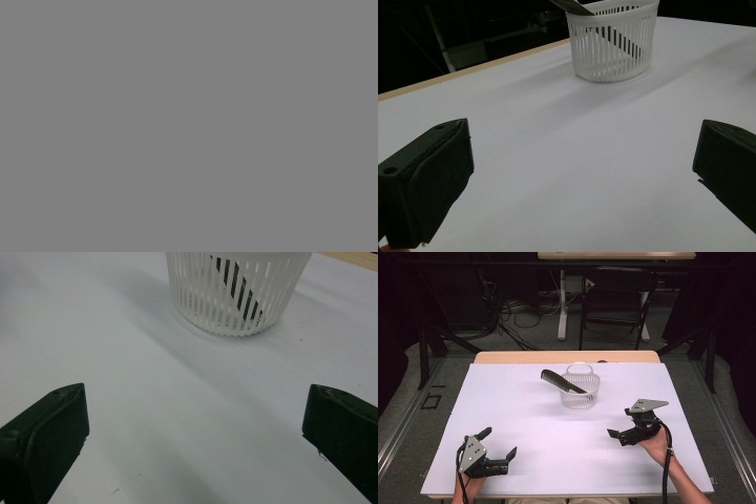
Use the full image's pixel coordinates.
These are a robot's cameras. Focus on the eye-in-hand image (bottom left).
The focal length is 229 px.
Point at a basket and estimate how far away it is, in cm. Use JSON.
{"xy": [237, 296], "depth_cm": 19.0}
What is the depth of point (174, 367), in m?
0.218
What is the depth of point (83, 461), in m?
0.171
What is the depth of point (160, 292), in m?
0.289
